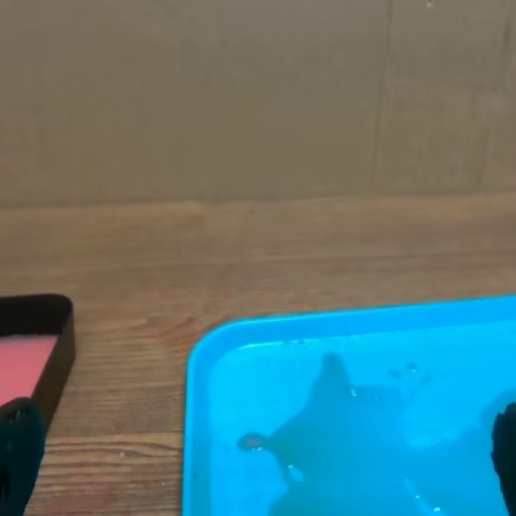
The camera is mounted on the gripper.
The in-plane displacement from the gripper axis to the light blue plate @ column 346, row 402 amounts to 5.2 centimetres to the right and 15.1 centimetres down.
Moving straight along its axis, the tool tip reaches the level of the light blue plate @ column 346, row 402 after 16.8 centimetres.
